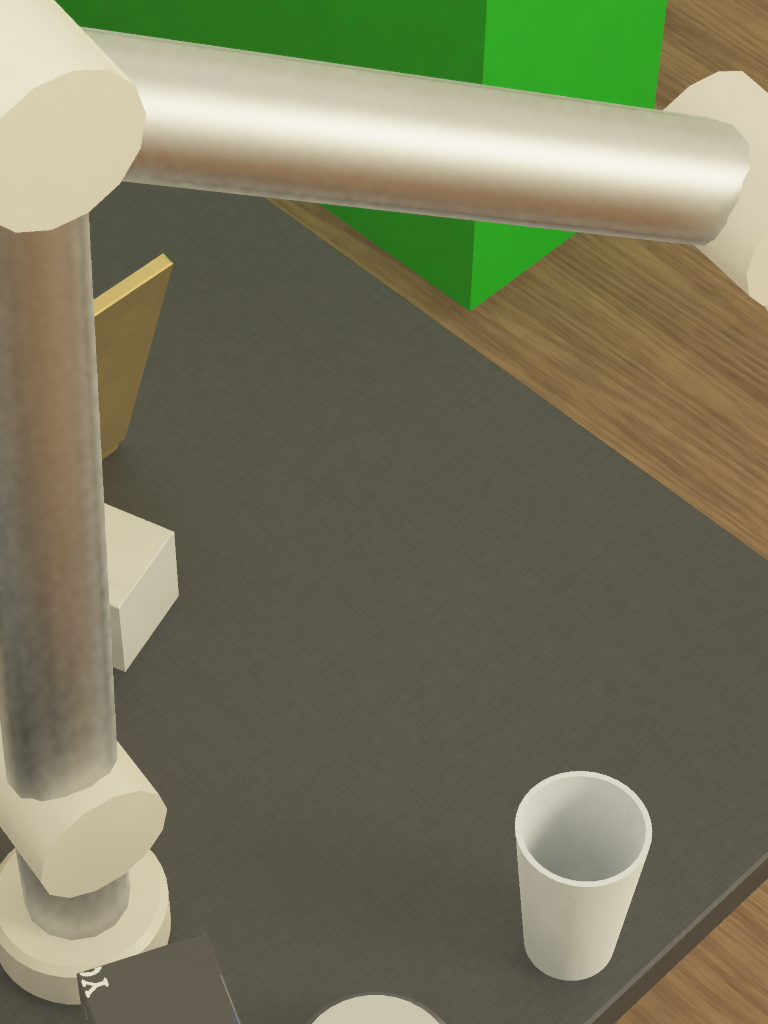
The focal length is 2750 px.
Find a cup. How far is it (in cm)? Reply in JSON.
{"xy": [578, 847], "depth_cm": 139.1}
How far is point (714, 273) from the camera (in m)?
2.598
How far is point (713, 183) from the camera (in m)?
1.126
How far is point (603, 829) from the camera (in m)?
1.375
